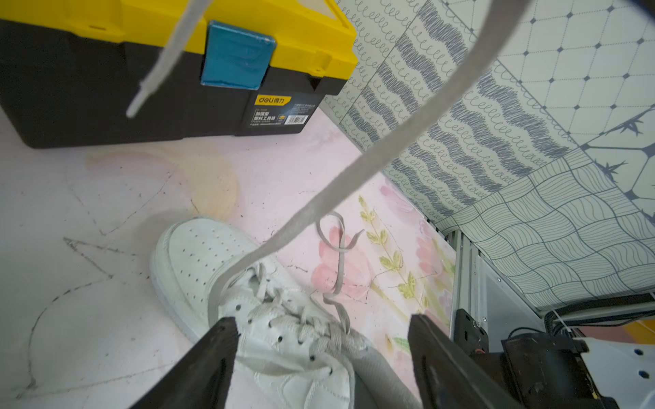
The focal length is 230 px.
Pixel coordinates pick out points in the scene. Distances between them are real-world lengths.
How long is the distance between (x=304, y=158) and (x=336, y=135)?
0.411 ft

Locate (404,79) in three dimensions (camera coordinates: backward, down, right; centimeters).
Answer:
(-47.8, -23.3, 16.9)

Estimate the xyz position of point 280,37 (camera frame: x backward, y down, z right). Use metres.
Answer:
(-0.237, -0.156, -0.044)

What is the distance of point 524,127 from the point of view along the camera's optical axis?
420 millimetres

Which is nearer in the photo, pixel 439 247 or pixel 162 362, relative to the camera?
pixel 162 362

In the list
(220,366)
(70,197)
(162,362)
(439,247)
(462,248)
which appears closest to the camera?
(220,366)

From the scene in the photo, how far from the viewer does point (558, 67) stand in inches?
14.27

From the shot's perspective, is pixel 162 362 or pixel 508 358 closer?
pixel 162 362

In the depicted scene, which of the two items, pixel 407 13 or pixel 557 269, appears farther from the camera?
pixel 557 269

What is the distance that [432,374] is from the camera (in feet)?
0.267

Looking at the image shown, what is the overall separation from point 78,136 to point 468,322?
1.938 feet

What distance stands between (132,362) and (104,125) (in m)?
0.204

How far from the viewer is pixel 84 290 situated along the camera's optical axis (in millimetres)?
188

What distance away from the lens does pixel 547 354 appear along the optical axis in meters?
0.256

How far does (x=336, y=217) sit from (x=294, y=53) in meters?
0.225

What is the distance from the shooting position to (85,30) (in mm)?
148

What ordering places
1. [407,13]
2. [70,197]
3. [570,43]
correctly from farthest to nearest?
1. [407,13]
2. [570,43]
3. [70,197]

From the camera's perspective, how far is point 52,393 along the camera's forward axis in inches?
6.19

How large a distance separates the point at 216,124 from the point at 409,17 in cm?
39.3

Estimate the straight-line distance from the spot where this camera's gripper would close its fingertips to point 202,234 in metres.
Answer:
0.155

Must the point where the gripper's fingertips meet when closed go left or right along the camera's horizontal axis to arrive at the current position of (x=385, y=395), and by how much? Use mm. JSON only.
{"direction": "right", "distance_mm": 54}

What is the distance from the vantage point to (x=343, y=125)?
0.600 metres

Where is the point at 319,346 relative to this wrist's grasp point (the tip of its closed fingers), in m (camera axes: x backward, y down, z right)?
(-0.070, 0.049, -0.003)

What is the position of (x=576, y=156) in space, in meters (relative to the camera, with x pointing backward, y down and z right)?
(-0.405, -0.071, 0.448)

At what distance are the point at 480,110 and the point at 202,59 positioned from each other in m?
0.474

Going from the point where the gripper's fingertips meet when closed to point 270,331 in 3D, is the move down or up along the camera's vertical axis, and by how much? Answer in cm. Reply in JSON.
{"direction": "down", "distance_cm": 4.3}

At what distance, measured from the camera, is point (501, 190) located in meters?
0.490
